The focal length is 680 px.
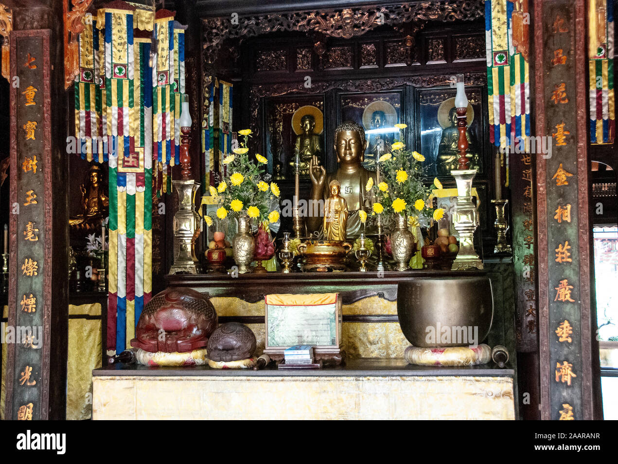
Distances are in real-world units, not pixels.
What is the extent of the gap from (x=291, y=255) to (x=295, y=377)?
4.51 feet

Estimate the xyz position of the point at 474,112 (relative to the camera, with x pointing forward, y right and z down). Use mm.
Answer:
(6627, 1615, -1164)

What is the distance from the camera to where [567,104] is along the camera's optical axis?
3.47 metres

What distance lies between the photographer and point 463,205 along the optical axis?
4189 millimetres

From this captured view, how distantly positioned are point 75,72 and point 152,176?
4.50ft

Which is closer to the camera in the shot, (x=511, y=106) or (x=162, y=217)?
(x=511, y=106)

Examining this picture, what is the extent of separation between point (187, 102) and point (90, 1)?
43.8 inches

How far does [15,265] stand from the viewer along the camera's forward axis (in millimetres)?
3940

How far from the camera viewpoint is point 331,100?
271 inches

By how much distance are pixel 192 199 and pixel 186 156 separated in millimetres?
306

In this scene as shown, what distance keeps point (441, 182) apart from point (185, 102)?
290 centimetres

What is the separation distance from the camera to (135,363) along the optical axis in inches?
142

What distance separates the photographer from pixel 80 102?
15.9 ft

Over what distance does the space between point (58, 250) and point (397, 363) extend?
2063 mm

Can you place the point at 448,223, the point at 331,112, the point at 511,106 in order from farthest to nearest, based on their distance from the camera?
the point at 331,112, the point at 448,223, the point at 511,106

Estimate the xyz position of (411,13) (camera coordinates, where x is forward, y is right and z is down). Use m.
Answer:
(5.74, 0.86, -1.85)

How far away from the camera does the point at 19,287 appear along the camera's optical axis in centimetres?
392

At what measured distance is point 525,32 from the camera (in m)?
3.90

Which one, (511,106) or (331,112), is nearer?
(511,106)

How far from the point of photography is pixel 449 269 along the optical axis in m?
4.34

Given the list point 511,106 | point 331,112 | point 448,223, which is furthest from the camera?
point 331,112

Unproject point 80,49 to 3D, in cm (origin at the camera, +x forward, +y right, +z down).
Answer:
(473, -159, -127)

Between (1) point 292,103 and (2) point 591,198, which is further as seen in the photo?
(1) point 292,103
